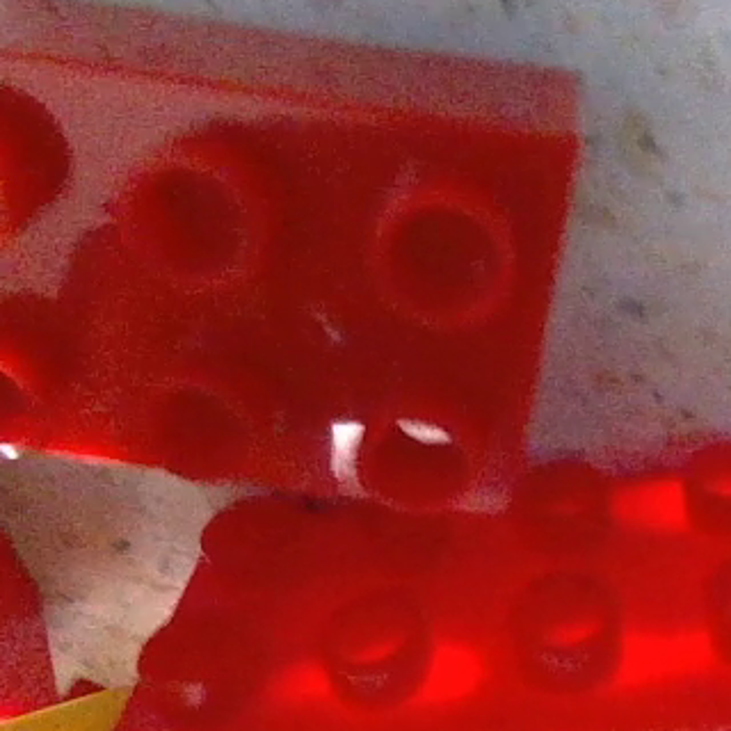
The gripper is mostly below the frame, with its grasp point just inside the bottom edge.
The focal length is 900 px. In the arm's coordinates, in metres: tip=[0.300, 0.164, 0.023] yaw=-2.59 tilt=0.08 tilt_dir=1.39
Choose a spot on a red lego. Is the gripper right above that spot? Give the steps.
Red lego: at (519, 672)
Spot straight below the gripper: (510, 727)
Gap right in the picture ≈ 0.001 m
Gap up in the picture ≈ 0.021 m
Picture right, in the arm's axes = (cos(yaw), sin(yaw)) = (cos(-2.59), sin(-2.59)) = (-0.852, -0.524)
Picture up, in the arm's axes = (-sin(yaw), cos(yaw)) = (0.524, -0.852)
Move = gap right · picture right + gap up · picture up = 0.001 · (-0.852, -0.524) + 0.021 · (0.524, -0.852) = (0.010, -0.018) m
New position = tip + move = (0.300, 0.164) + (0.010, -0.018) = (0.310, 0.146) m
Length of the move = √(0.010² + (-0.018)²) = 0.021 m
Lined up (within 0.02 m)? 0.021 ≥ 0.02, so no
